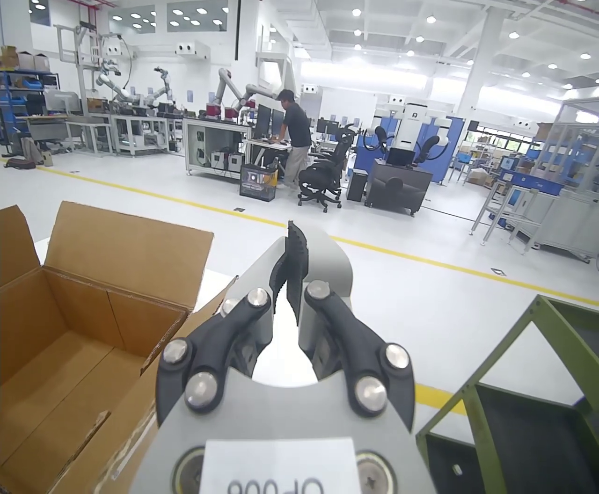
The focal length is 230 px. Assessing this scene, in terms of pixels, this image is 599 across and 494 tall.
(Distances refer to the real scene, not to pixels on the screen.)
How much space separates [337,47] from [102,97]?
5960mm

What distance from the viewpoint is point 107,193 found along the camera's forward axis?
2607mm

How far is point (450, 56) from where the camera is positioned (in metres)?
5.37

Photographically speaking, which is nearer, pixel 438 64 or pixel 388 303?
pixel 388 303

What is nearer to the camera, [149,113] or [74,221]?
[74,221]

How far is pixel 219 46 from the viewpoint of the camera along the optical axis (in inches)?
218.64

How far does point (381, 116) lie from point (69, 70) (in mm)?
6359

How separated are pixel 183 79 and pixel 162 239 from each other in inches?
293.98

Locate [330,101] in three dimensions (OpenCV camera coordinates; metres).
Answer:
(1.044, -3.694, 5.974)

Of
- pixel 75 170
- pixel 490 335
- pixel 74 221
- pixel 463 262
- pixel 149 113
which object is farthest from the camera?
pixel 149 113

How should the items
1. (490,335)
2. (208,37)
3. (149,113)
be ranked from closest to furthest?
(490,335) → (149,113) → (208,37)

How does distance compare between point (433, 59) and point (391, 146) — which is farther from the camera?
point (433, 59)

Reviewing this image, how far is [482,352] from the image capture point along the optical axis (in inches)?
49.52

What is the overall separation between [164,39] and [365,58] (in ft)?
17.55

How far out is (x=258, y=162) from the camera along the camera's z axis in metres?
3.18

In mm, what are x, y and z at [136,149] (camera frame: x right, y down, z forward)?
(-3085, -1750, 4354)

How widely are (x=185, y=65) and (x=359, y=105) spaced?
4.72 metres

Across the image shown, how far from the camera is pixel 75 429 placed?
29.2 cm

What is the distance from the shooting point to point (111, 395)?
1.133 ft

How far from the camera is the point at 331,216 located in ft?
9.48

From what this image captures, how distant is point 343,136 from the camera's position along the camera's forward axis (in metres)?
2.83

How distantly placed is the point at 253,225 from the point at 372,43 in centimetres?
666.6

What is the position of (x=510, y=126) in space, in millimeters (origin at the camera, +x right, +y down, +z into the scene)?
(5493, -2788, 5143)
